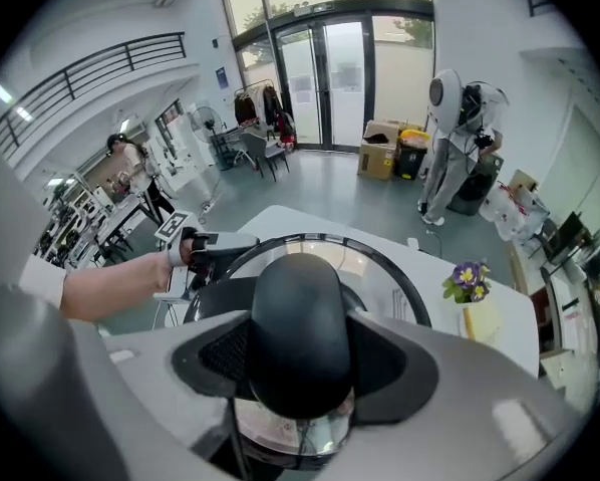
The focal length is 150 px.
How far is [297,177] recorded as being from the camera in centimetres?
239.5

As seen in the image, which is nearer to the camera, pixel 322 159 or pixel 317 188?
pixel 317 188

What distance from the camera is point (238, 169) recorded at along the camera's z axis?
3052 mm

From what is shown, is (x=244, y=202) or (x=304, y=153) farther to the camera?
(x=304, y=153)

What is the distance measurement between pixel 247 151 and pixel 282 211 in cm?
312.0

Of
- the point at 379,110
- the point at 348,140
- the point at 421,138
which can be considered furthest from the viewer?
the point at 348,140

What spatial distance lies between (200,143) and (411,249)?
192.19 inches

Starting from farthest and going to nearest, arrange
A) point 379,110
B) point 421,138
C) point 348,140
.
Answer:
point 348,140, point 379,110, point 421,138

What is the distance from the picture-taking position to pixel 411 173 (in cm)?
189.4

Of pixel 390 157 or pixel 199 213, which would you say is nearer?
pixel 390 157

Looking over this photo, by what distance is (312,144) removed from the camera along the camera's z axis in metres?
2.971

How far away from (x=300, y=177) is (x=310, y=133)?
130.7cm

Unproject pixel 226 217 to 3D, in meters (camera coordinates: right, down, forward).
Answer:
(-1.058, -0.331, 2.031)

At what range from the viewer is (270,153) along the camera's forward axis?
2.099 metres

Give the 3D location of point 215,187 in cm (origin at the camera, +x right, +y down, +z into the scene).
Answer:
(-171.1, -107.5, 272.5)

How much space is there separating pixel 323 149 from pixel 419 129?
188.6 cm

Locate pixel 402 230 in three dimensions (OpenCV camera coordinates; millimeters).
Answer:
(1099, -105, 1444)

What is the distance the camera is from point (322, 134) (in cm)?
270.5

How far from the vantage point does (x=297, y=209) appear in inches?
74.51

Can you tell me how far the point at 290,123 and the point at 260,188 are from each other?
4.896 ft

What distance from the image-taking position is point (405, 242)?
1.336m

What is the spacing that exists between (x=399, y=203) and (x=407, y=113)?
166.4 cm

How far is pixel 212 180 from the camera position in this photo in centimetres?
297.5
